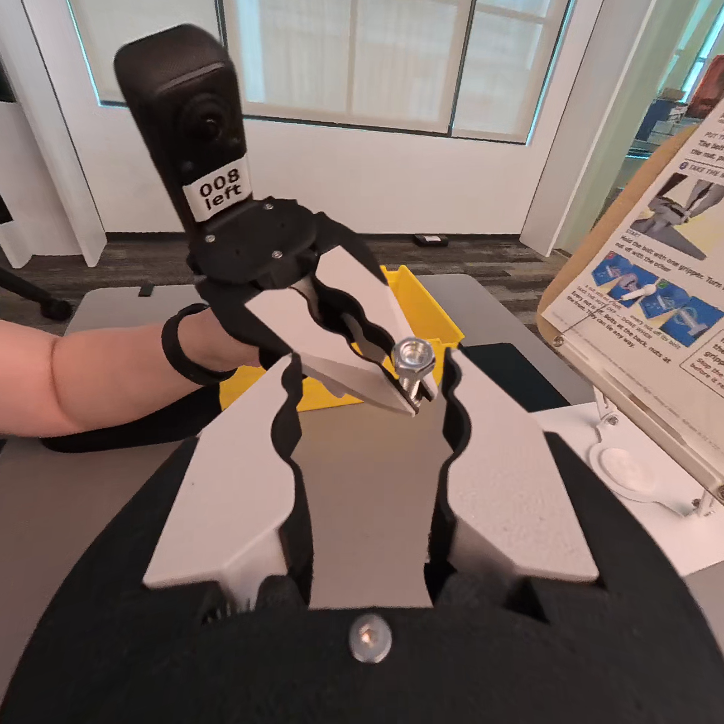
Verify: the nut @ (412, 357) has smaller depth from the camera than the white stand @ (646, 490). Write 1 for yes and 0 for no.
1
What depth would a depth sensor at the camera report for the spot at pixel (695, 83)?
approx. 3.213 m
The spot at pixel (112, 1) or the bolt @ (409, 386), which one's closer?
the bolt @ (409, 386)
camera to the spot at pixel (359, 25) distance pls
approx. 2.374 m
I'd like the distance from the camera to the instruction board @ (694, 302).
approx. 0.303 m
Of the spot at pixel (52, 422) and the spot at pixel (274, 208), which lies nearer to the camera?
the spot at pixel (274, 208)
